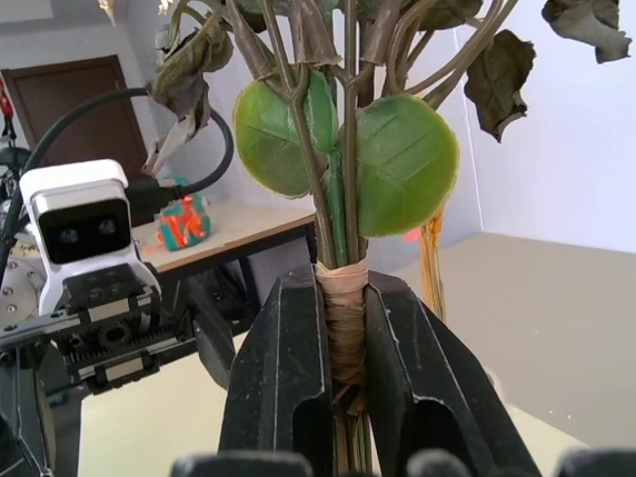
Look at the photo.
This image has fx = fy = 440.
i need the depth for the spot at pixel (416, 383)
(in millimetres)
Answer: Depth: 62mm.
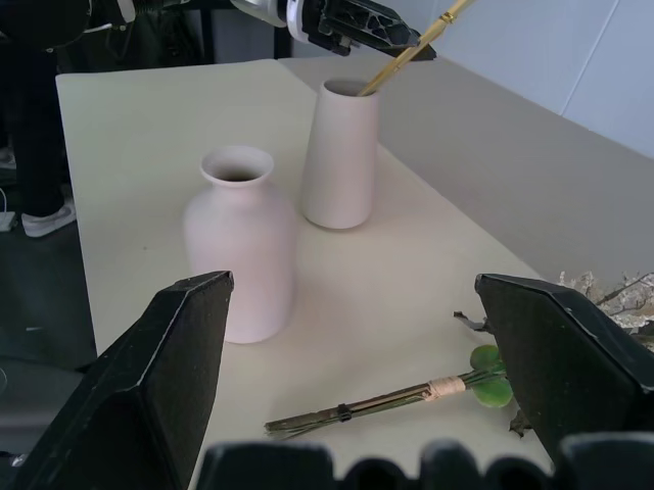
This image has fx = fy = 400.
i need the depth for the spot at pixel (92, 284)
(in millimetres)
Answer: Depth: 341mm.
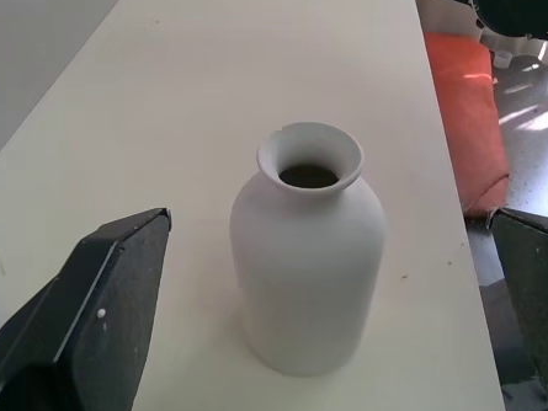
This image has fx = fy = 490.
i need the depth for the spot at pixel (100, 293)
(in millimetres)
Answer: Depth: 68mm.
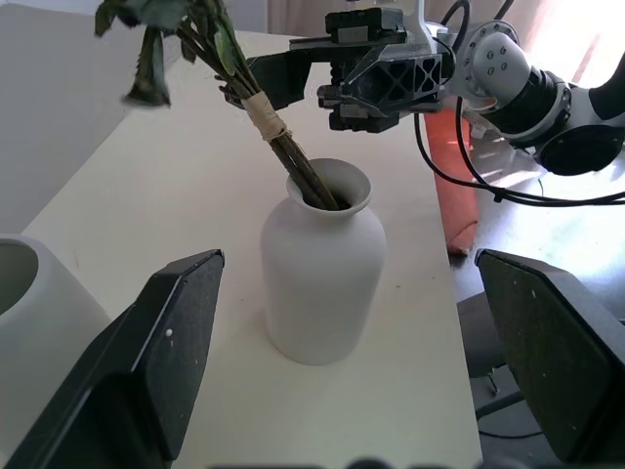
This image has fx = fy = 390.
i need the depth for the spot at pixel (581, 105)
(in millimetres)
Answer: Depth: 321mm.
